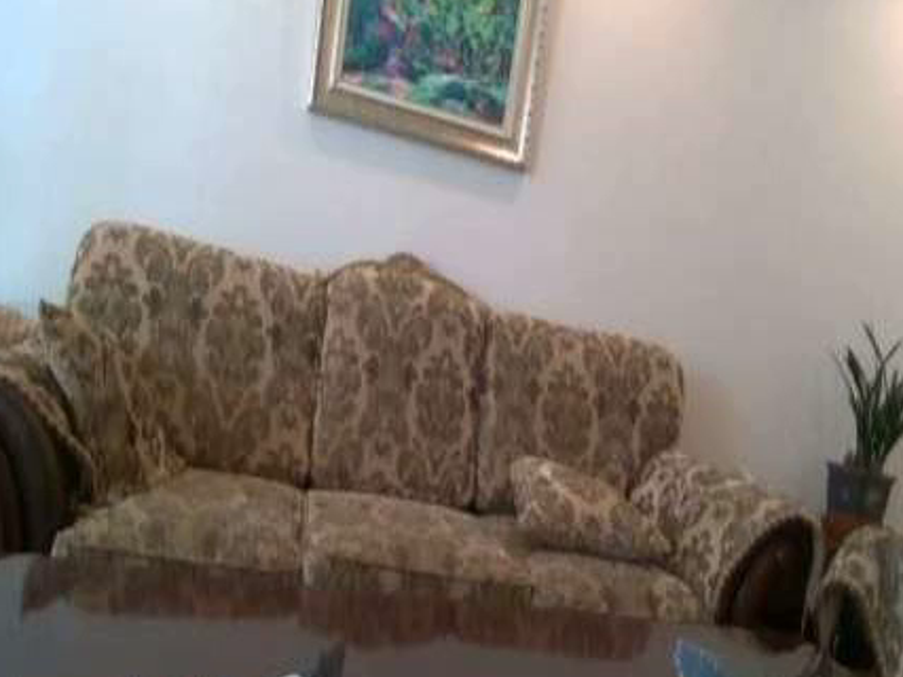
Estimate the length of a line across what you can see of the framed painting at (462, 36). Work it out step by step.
Actual size ≈ 78.8 cm
Edge pixels: (321, 22), (546, 45)
Size in pixels = √((546 − 321)² + (45 − 22)²) = 226 px
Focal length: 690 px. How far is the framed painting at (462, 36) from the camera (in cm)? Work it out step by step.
Depth = focal length × actual size ÷ size in pixels = 690 × 78.8 ÷ 226 = 240.6 cm
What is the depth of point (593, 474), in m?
2.307
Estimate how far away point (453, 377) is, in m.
2.233
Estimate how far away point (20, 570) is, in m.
1.041
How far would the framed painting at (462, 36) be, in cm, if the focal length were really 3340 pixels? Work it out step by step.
Depth = focal length × actual size ÷ size in pixels = 3340 × 78.8 ÷ 226 = 1164.6 cm
